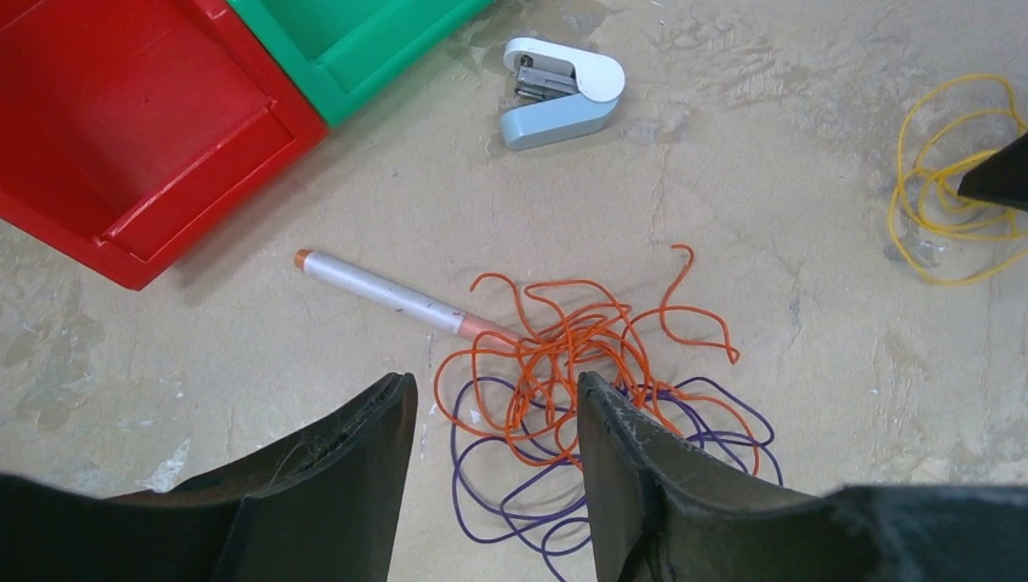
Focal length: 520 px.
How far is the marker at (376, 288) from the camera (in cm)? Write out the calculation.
Actual span ≈ 10.2 cm
Opposite edges: (296, 255), (481, 332)
Apparent span = √((481 − 296)² + (332 − 255)²) = 200 px
Distance from the camera = focal length × actual span ÷ apparent span = 520 × 10.2 ÷ 200 = 26.5 cm
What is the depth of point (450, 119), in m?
0.29
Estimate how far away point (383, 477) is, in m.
0.11
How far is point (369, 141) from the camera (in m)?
0.29
